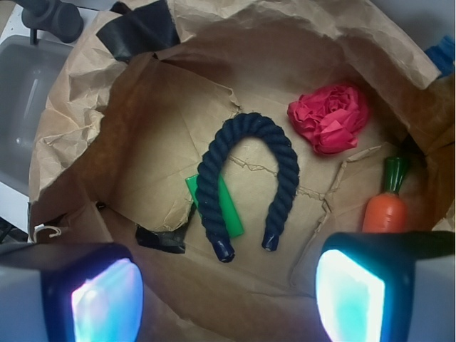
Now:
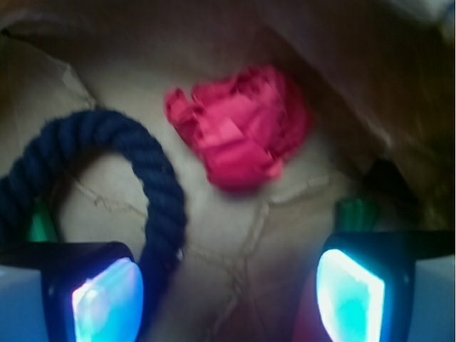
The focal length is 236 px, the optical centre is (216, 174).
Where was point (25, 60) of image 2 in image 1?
[184, 81]
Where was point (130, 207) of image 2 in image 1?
[263, 168]
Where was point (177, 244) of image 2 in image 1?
[296, 185]
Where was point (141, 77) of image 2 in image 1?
[262, 89]
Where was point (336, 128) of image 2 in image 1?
[384, 115]
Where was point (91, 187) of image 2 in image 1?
[239, 157]
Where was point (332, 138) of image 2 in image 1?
[381, 121]
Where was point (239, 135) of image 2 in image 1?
[341, 127]
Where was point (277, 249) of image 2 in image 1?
[349, 187]
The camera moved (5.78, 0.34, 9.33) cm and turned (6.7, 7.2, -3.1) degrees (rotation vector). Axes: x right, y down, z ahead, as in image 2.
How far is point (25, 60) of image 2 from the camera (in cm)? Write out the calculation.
In image 1: (184, 81)
Lens distortion: too large to triangulate
Depth ≈ 12.4 cm
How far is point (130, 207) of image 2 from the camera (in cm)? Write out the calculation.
In image 1: (263, 168)
Lens distortion: small
With the camera's turn undone = (263, 168) rotated by (-6.7, -7.2, 3.1) degrees = (232, 197)
Parallax in x = 232 - 130 = 102 px
Pixels from centre = 232 - 216 = 16 px
Depth = (focal length * move right - pixels from centre * move ahead) / parallax = (236 * 5.78 - 16 * 9.33) / 102 = (1364.08 - 149.28) / 102 = 1214.8 / 102 = 11.9 cm
